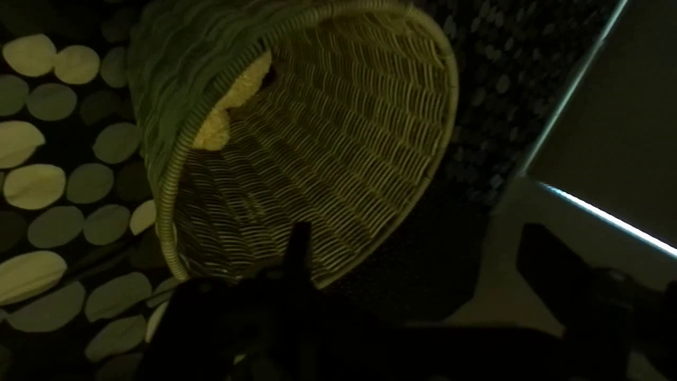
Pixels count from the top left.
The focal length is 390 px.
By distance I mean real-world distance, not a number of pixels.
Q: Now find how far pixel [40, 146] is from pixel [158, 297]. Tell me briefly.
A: The Euclidean distance from pixel [158, 297] to pixel [40, 146] measures 28.9 centimeters.
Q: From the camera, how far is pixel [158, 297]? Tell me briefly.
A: The distance from the camera to pixel [158, 297] is 60.0 centimeters.
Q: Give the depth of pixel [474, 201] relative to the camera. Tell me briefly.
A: The z-distance from the camera to pixel [474, 201] is 118.6 centimeters.
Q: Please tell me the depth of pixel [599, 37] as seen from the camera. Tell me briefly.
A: The camera is separated from pixel [599, 37] by 114.2 centimeters.
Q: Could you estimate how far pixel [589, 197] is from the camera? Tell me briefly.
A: The distance from the camera to pixel [589, 197] is 114.1 centimeters.
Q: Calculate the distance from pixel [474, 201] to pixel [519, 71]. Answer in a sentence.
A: A straight line from pixel [474, 201] to pixel [519, 71] would be 40.1 centimeters long.
